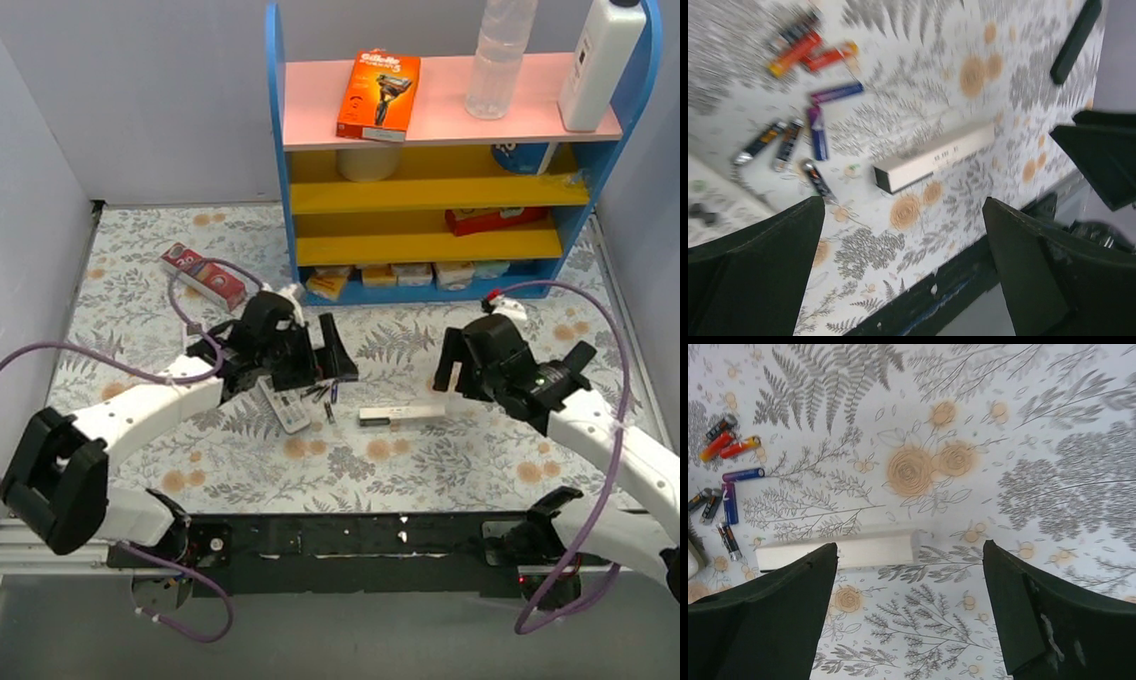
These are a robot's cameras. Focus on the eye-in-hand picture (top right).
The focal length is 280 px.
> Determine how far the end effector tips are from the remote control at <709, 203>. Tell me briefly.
From the fingertips, the distance to the remote control at <709, 203> comes to 122 mm.
